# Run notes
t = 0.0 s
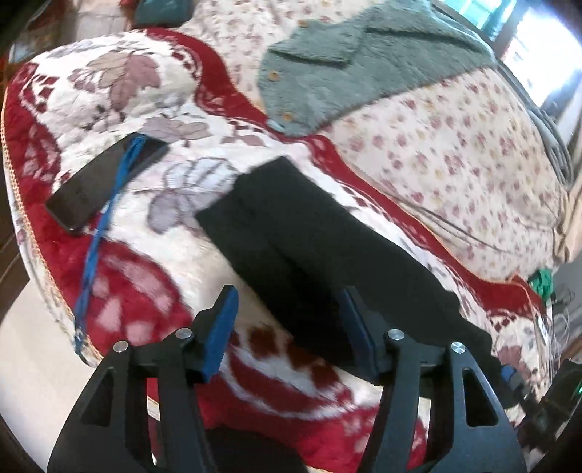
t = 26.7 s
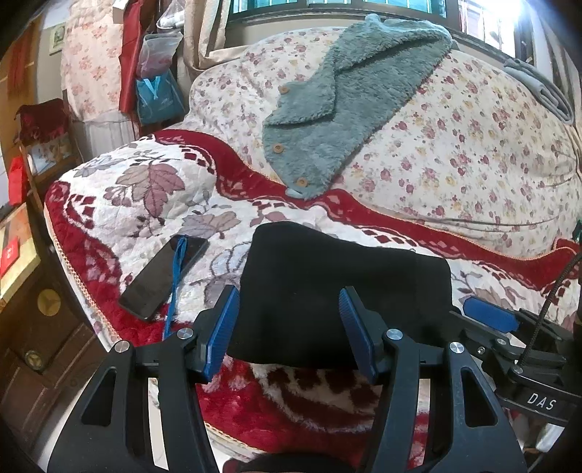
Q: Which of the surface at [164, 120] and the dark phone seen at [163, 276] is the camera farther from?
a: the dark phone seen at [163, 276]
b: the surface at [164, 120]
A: b
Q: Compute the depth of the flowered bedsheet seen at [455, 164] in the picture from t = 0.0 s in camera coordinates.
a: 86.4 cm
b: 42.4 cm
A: b
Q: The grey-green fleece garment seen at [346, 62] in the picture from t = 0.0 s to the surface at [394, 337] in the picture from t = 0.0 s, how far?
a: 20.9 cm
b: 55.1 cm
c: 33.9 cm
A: b
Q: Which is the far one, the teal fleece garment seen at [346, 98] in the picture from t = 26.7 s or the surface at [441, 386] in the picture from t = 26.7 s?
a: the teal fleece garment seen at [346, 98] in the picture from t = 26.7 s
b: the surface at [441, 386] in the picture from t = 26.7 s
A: a
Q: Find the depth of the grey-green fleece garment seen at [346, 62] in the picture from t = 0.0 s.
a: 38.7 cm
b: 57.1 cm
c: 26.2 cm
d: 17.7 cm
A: a
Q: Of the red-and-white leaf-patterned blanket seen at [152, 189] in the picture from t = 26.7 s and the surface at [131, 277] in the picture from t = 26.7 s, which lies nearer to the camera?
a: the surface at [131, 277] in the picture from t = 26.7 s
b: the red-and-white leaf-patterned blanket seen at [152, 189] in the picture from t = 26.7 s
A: a
